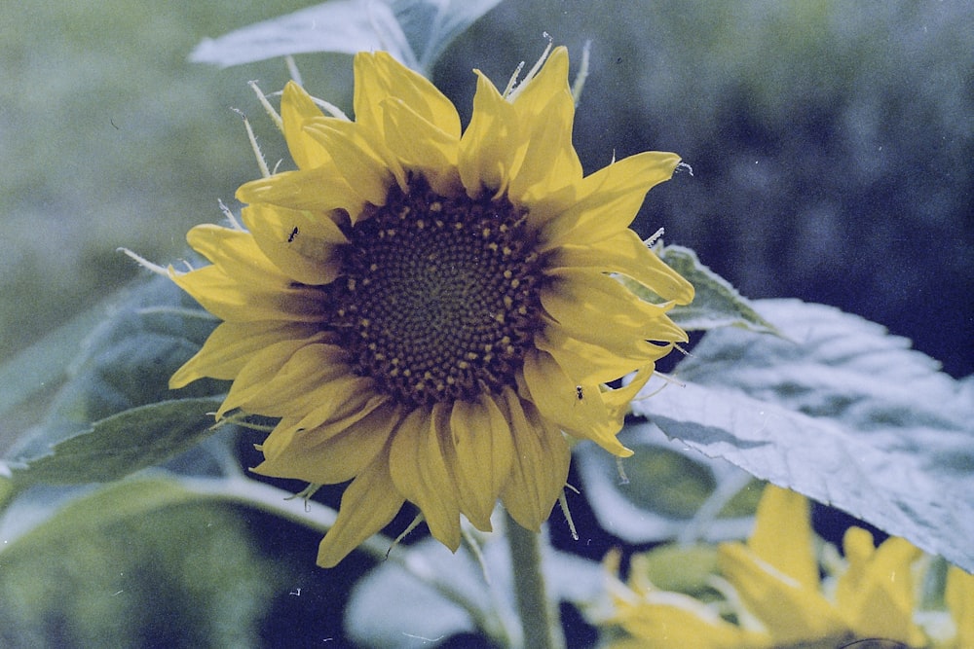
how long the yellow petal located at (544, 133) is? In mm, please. 41 millimetres
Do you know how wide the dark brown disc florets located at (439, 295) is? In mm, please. 59 millimetres
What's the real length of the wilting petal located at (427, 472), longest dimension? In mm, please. 39 millimetres
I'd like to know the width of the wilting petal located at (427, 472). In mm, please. 15 millimetres
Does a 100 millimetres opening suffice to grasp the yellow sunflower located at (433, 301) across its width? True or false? false
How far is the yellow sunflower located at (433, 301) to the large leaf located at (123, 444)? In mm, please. 101 millimetres
